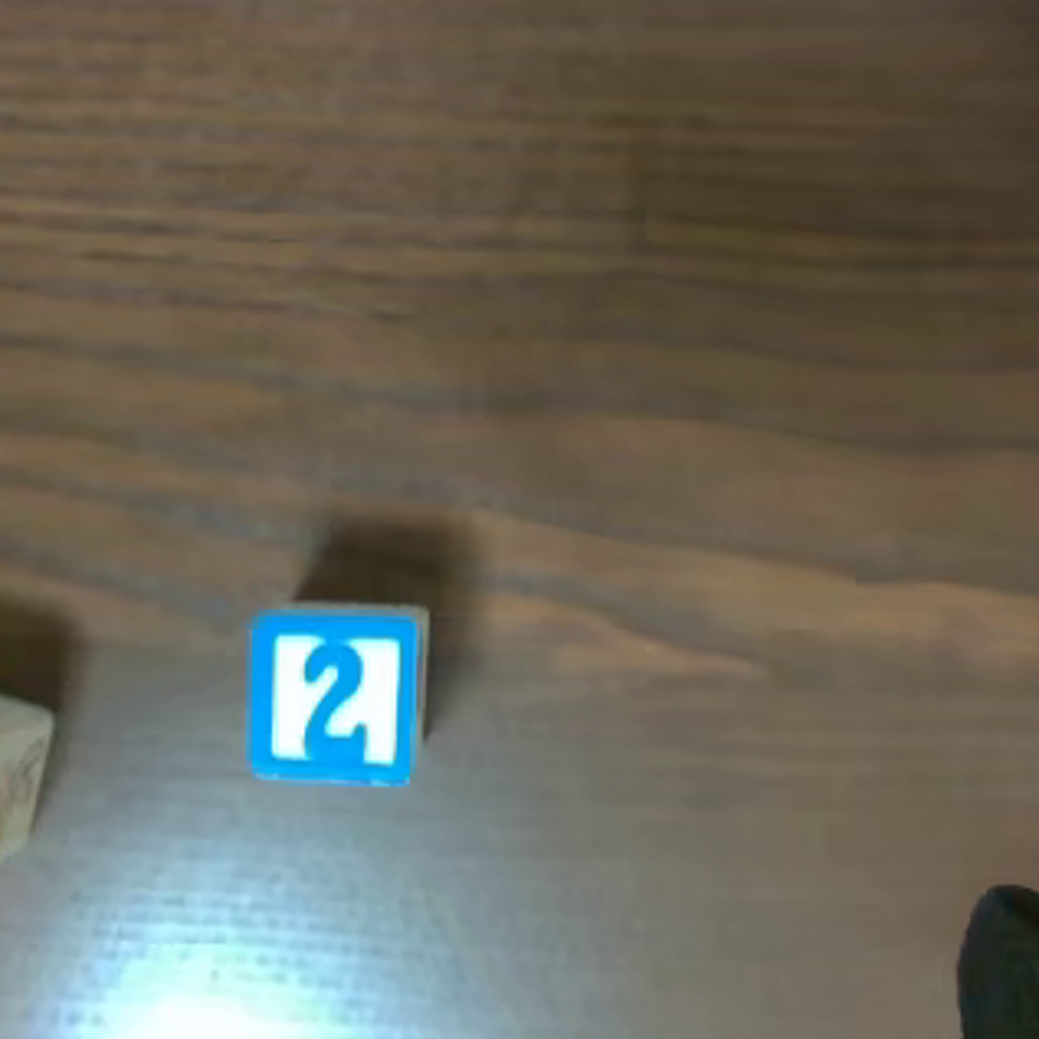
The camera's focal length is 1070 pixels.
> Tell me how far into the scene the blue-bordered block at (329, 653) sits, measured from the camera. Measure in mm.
189
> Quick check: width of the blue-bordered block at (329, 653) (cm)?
3
